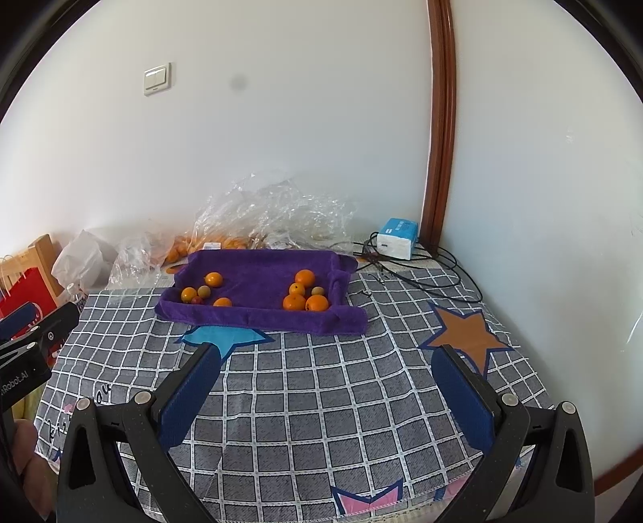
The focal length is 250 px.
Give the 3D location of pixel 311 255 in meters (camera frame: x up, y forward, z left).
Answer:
(0.041, 0.551, 0.033)

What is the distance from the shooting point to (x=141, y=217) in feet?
1.957

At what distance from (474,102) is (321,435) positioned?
0.758 m

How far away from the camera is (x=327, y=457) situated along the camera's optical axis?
0.739 feet

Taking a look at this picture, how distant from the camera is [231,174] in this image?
1.956 ft

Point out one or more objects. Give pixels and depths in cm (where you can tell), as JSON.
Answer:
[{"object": "grey checked cloth", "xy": [321, 402], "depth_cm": 28.7}, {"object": "crinkled clear plastic bags", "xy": [277, 209]}, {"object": "purple towel tray", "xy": [257, 278], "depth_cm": 51.5}]

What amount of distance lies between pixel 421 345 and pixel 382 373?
8.4 cm

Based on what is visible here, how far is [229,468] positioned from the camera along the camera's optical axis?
0.657 ft

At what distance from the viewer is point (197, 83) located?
0.441 m

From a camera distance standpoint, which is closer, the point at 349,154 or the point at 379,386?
the point at 379,386

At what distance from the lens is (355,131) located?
588 millimetres

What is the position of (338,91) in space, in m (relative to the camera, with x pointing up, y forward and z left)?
(0.478, 0.523, -0.032)

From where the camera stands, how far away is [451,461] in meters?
0.201

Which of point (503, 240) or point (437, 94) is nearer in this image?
point (503, 240)

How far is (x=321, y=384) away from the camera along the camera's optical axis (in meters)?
0.315

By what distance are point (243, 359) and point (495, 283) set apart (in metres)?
0.552

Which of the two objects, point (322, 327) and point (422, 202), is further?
point (422, 202)

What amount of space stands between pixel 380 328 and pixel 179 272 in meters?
0.421
